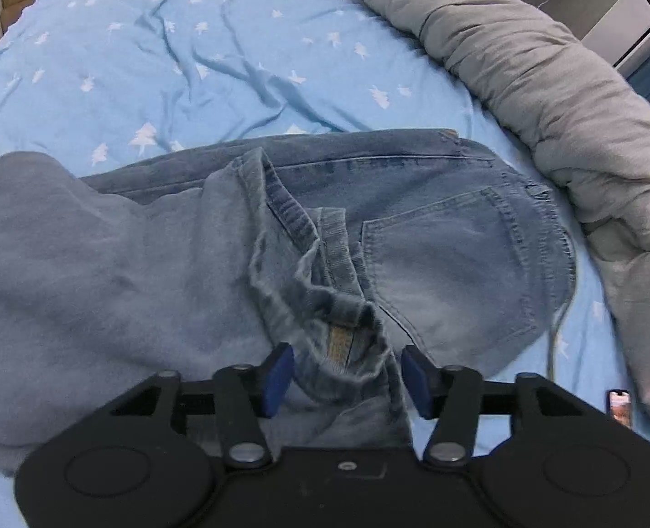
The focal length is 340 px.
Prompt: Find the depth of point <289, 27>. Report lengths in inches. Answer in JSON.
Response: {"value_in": 17.3}

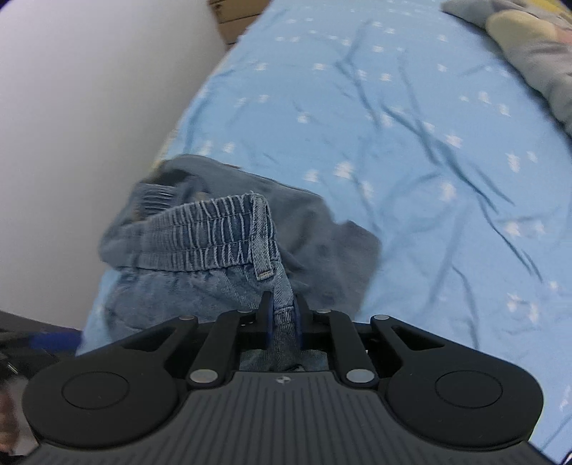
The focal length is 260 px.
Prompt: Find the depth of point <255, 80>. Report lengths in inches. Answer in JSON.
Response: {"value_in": 21.5}

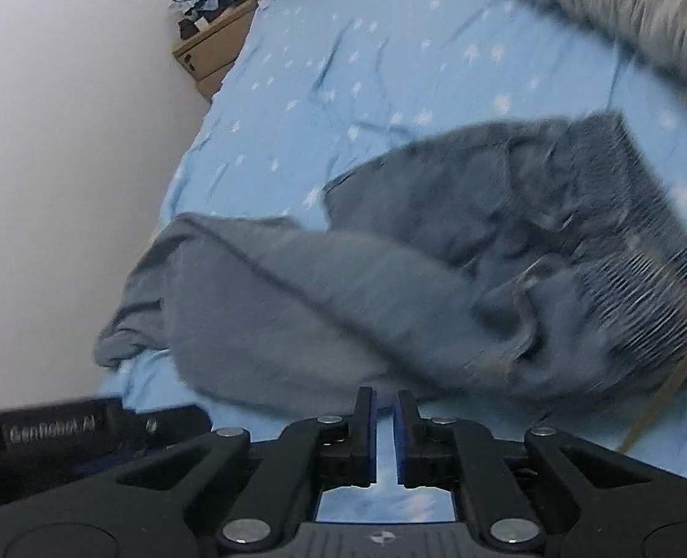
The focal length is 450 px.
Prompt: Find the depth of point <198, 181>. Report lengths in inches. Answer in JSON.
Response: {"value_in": 33.7}

